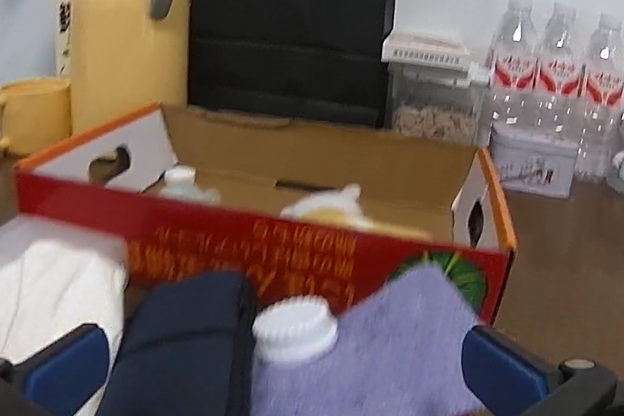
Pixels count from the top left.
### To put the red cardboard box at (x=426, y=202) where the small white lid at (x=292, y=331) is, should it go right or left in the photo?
Left.

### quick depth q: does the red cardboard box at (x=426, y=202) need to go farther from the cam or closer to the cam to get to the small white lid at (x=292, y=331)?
Closer.

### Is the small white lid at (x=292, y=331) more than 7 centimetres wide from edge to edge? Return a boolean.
False

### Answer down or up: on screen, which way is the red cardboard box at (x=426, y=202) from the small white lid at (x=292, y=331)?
Up.

